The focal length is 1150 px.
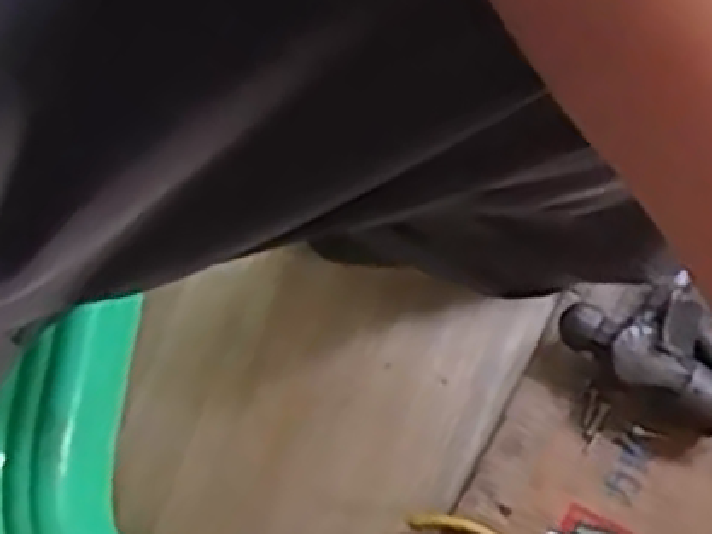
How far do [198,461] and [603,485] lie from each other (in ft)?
0.876

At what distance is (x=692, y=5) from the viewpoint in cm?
25.2

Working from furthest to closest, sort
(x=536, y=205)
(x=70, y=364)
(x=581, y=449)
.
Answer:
(x=581, y=449) > (x=70, y=364) > (x=536, y=205)

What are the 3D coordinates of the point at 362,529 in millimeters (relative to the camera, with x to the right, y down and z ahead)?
(5, 170, 748)

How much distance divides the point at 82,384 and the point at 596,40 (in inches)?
14.85

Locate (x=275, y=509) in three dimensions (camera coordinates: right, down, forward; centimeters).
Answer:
(-5.2, 15.8, 75.9)

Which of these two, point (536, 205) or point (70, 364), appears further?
point (70, 364)

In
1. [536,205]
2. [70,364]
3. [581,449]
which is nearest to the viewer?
[536,205]

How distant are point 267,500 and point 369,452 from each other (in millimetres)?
74

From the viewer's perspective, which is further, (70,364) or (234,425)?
(234,425)

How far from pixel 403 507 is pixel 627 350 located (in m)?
0.177

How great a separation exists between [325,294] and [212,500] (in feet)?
0.515

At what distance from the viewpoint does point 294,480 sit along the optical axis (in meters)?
0.764

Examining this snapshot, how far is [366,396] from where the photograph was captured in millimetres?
777

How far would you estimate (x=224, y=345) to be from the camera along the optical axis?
799 millimetres

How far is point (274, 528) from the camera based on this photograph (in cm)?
75.7

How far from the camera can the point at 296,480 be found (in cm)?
76.4

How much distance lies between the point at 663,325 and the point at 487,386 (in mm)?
124

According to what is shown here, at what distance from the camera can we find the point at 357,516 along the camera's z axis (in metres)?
0.750

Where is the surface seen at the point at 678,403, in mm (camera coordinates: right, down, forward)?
(205, 87, 722)

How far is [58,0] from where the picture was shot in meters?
0.419

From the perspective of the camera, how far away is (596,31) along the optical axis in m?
0.270

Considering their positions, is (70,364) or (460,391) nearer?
(70,364)
